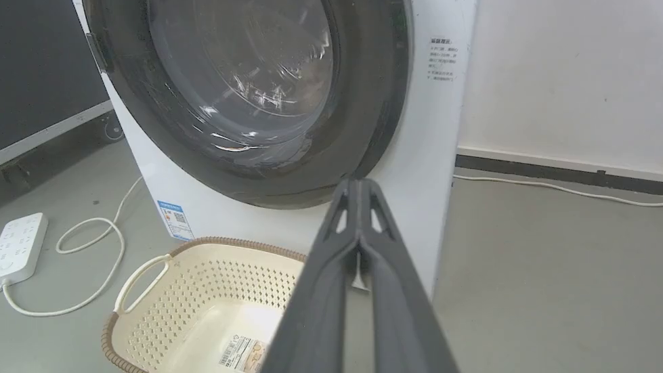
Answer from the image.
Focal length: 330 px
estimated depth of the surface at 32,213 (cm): 100
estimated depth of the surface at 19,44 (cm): 94
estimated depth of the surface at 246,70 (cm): 51
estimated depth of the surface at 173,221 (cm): 77
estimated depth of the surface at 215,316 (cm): 66
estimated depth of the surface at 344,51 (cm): 36
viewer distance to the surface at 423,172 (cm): 45
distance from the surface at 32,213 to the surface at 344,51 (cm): 113
